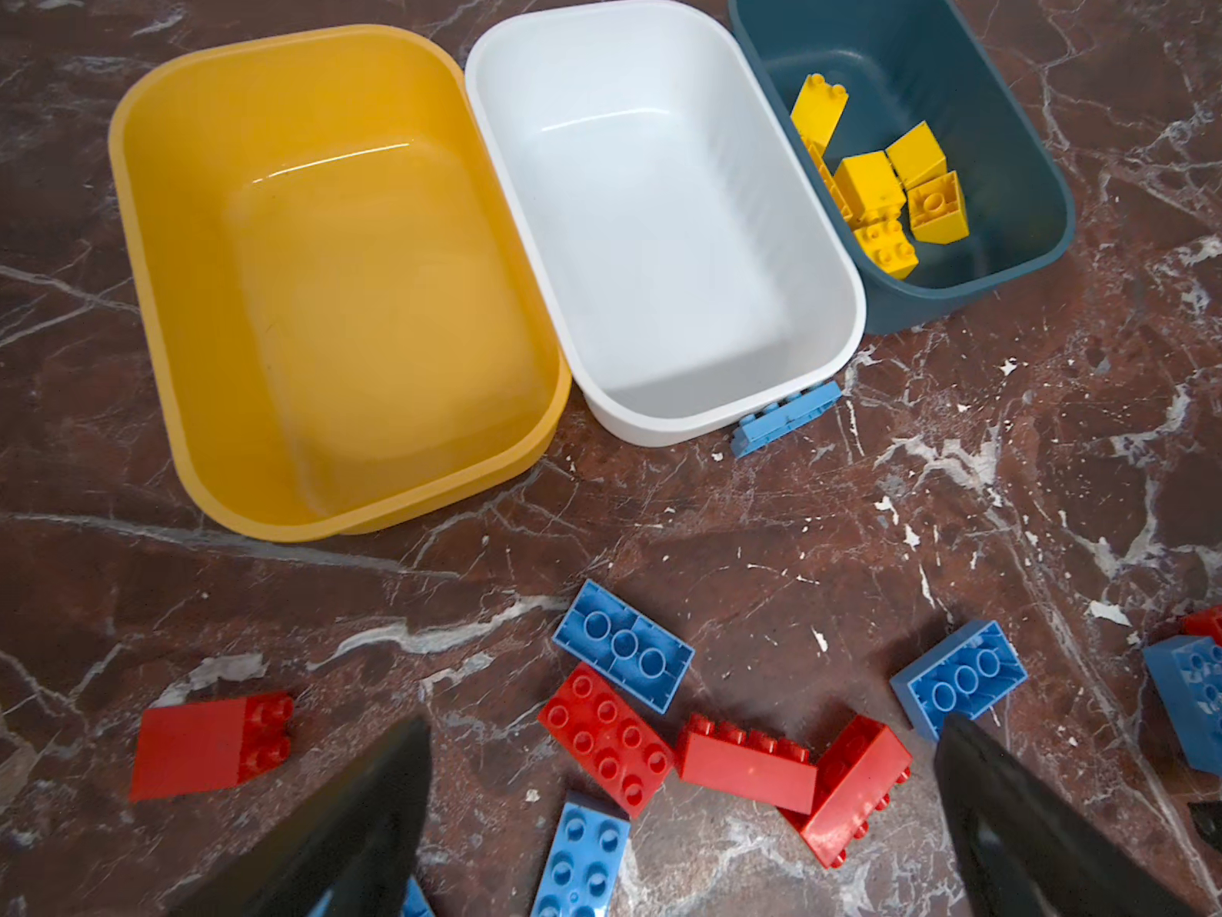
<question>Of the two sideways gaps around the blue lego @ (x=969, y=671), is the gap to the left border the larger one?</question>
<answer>yes</answer>
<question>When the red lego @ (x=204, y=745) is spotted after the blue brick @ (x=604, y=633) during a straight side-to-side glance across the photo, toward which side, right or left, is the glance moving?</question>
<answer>left</answer>
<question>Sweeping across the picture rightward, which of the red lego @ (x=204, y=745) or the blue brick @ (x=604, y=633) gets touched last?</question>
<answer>the blue brick</answer>
